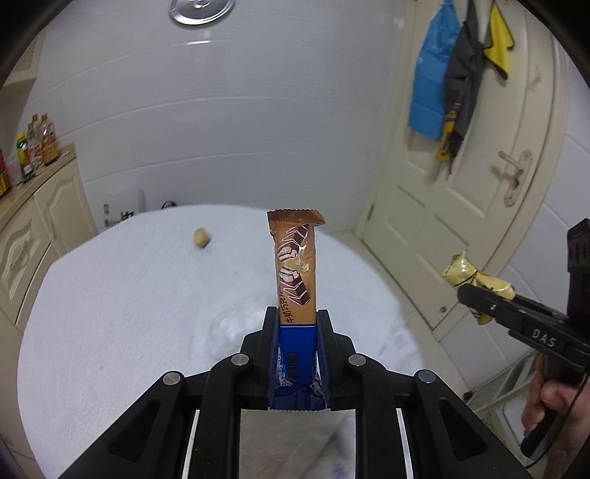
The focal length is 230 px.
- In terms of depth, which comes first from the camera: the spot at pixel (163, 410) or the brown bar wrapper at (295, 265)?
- the spot at pixel (163, 410)
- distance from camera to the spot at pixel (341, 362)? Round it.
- 3 inches
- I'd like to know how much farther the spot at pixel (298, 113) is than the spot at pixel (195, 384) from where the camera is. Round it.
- 30 inches
